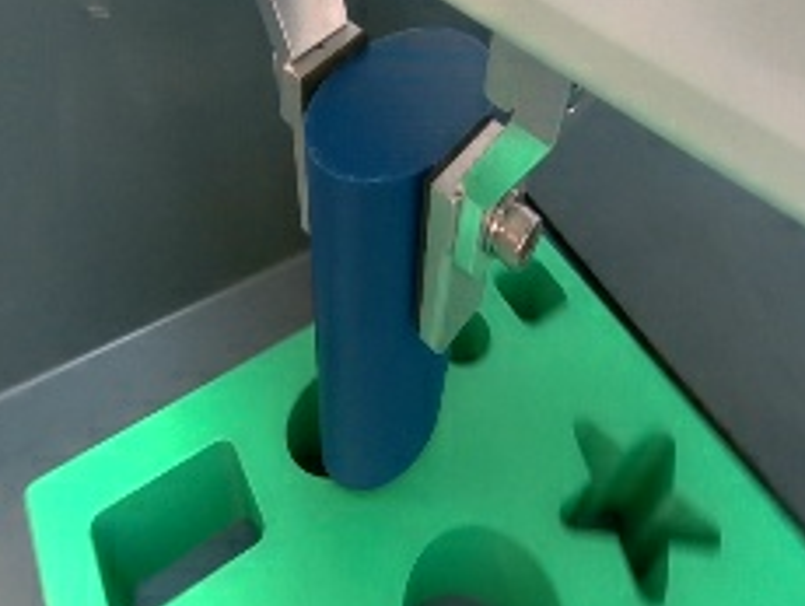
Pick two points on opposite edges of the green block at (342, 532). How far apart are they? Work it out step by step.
True size ≈ 26.6 cm
Edge pixels: (33, 532), (796, 532)
Size in the image = 796 − 33 = 763 px
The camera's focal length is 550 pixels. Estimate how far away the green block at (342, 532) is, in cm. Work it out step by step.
Depth = focal length × true size ÷ size in the image = 550 × 26.6 ÷ 763 = 19.2 cm
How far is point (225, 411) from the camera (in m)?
0.208
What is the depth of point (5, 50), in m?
0.211
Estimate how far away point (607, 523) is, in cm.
23.9
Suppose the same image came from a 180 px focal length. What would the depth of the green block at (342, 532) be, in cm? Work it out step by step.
Depth = focal length × true size ÷ size in the image = 180 × 26.6 ÷ 763 = 6.3 cm
